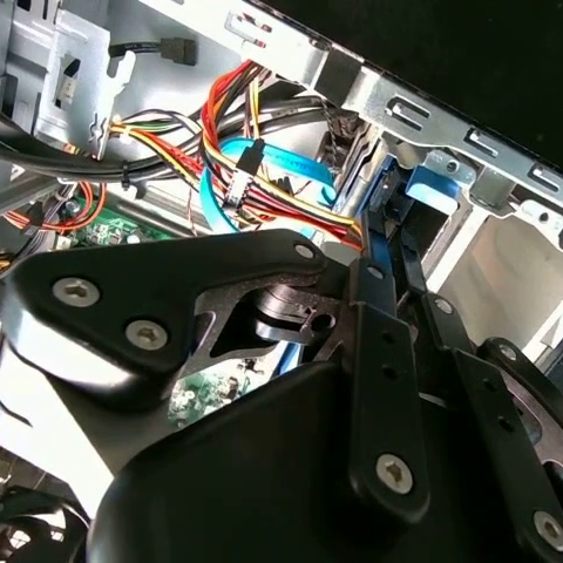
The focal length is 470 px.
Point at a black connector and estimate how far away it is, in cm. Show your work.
Pixel: (178, 49)
Opposite edges: (161, 51), (196, 51)
Size in the image = 196 - 161 = 35 px
True size ≈ 2.0 cm
Distance from the camera = focal length × true size / size in the image = 470 × 2.0 / 35 = 26.9 cm
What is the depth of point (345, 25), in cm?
11.3
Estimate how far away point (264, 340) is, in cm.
11.0
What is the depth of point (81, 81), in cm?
22.3
